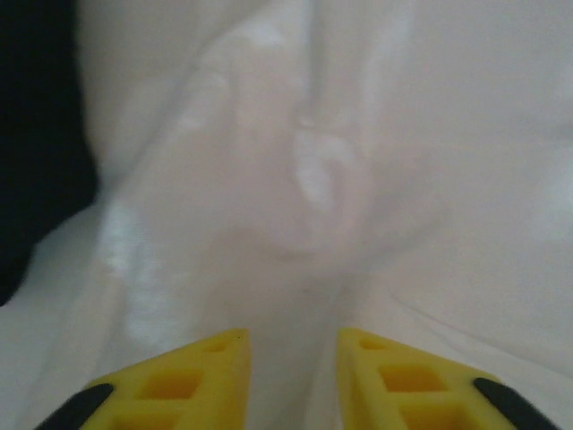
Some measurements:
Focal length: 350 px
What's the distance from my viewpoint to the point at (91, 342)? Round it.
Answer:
5in.
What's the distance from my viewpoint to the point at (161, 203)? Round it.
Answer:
5in.
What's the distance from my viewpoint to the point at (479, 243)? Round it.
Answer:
6in.
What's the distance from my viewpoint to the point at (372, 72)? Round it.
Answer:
6in.
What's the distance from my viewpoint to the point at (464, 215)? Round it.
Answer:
6in.
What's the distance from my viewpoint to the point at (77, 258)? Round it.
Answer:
5in.
